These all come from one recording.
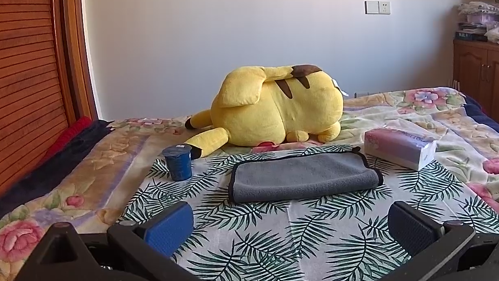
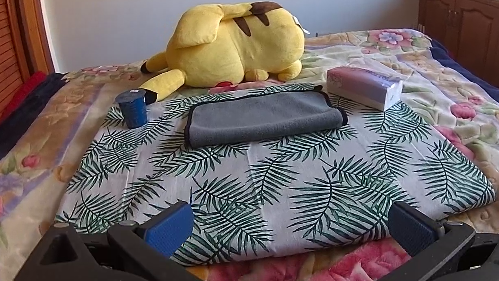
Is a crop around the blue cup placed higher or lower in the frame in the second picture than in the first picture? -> Higher
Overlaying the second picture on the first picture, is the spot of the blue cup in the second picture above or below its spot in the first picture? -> Above
